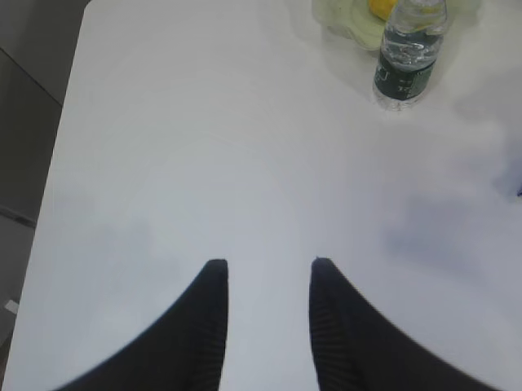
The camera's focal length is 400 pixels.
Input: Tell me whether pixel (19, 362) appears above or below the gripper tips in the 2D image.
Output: below
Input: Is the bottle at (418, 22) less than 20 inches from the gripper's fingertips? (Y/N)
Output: Y
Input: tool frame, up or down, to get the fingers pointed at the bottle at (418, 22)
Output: up
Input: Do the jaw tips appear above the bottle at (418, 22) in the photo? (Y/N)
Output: N
